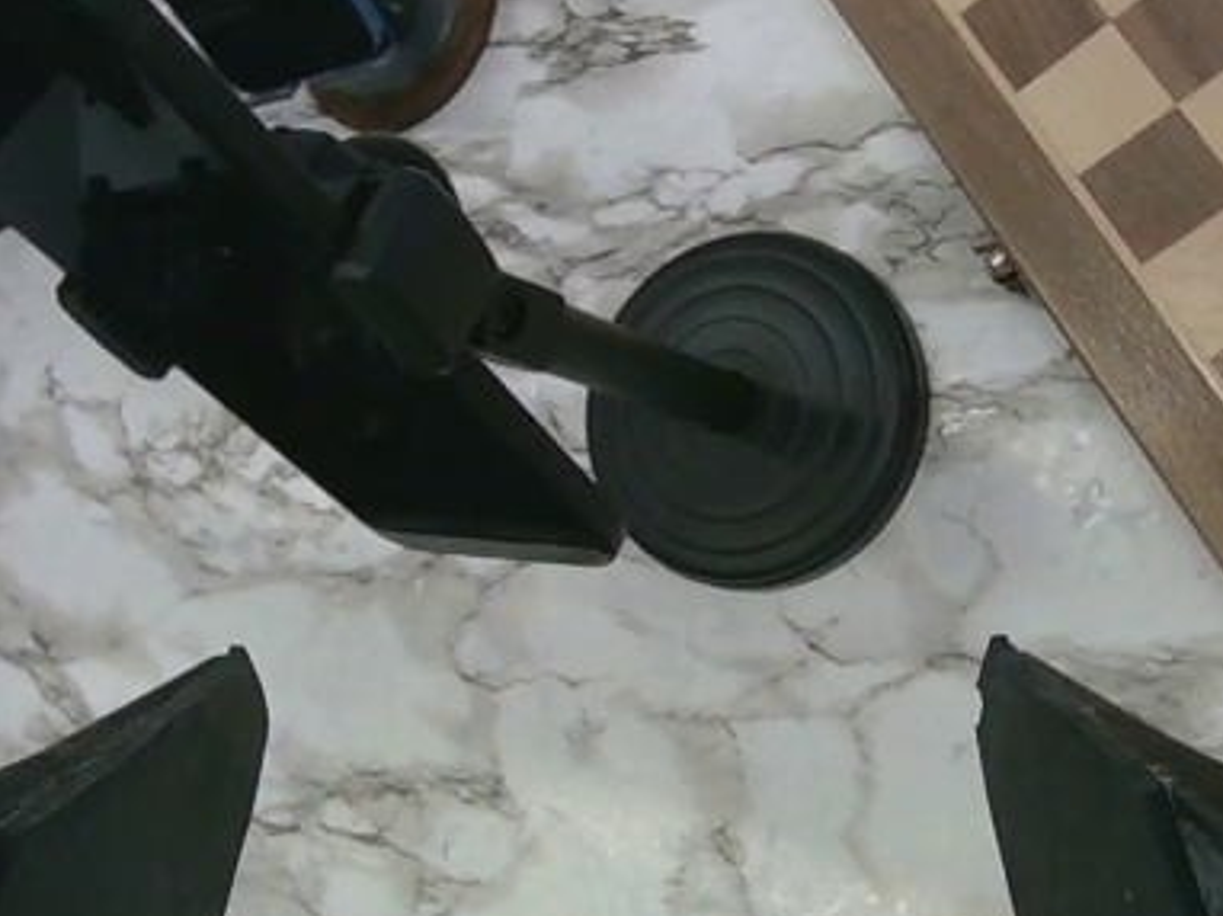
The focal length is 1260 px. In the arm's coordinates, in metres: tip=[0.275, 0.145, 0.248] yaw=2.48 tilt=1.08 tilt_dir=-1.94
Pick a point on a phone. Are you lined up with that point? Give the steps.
Phone: at (388, 421)
Where the gripper would land if it went straight down: (1039, 677)
Offset right in the image ≈ -0.073 m
Offset up in the image ≈ 0.046 m
Image right, in the arm's axes = (cos(yaw), sin(yaw)) = (cos(2.48), sin(2.48)) = (-0.789, 0.614)
Image up, in the arm's axes = (-sin(yaw), cos(yaw)) = (-0.614, -0.789)
Move = offset right · image right + offset up · image up = -0.073 · (-0.789, 0.614) + 0.046 · (-0.614, -0.789) = (0.029, -0.081) m
New position = tip + move = (0.275, 0.145) + (0.029, -0.081) = (0.304, 0.064) m
Length of the move = √(0.029² + (-0.081)²) = 0.086 m
Lined up (within 0.02 m)? 0.086 ≥ 0.02, so no
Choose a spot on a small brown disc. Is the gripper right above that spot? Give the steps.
Small brown disc: at (427, 14)
Where the gripper would land if it went straight down: (1039, 677)
Offset right in the image ≈ -0.206 m
Offset up in the image ≈ 0.247 m
Image right, in the arm's axes = (cos(yaw), sin(yaw)) = (cos(2.48), sin(2.48)) = (-0.789, 0.614)
Image up, in the arm's axes = (-sin(yaw), cos(yaw)) = (-0.614, -0.789)
Move = offset right · image right + offset up · image up = -0.206 · (-0.789, 0.614) + 0.247 · (-0.614, -0.789) = (0.011, -0.321) m
New position = tip + move = (0.275, 0.145) + (0.011, -0.321) = (0.286, -0.176) m
Length of the move = √(0.011² + (-0.321)²) = 0.321 m
Lined up (within 0.02 m)? 0.321 ≥ 0.02, so no
